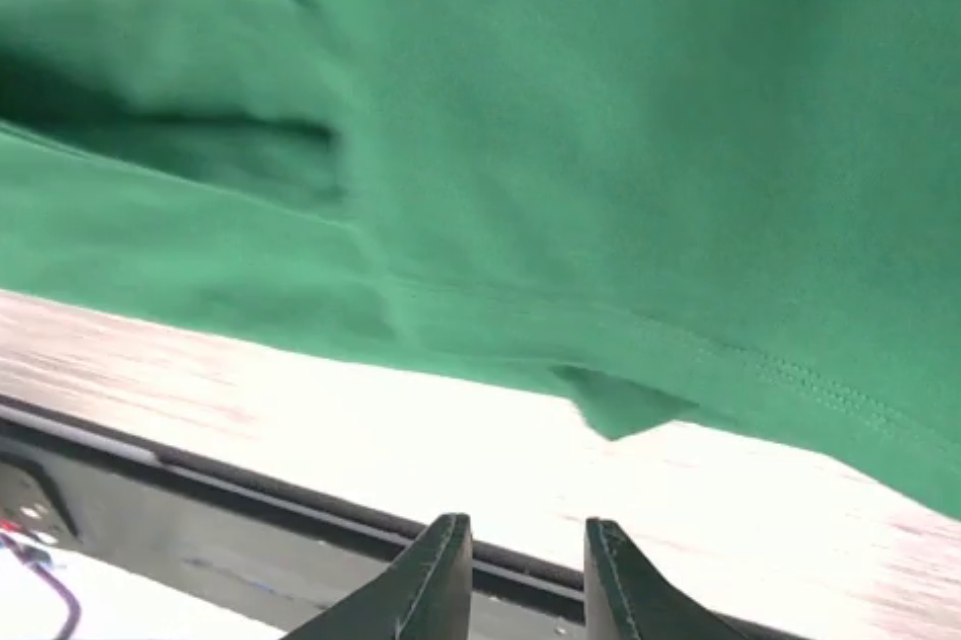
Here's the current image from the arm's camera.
1. How far is the green cloth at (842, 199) from the end effector fingertips? Give it in millimetres.
86
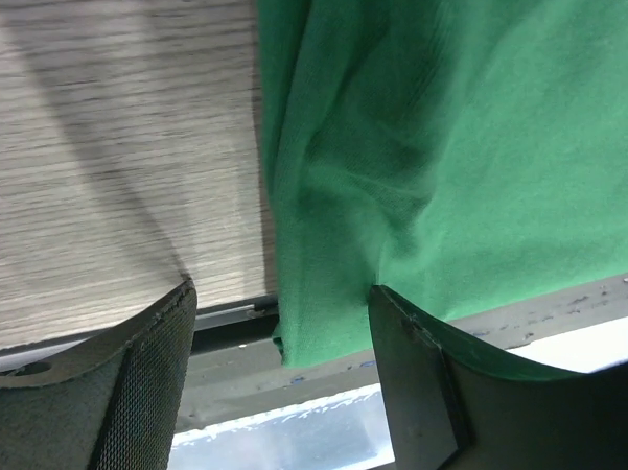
2. How far is the green cloth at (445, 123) from the end effector fingertips? Give it in millimetres.
78
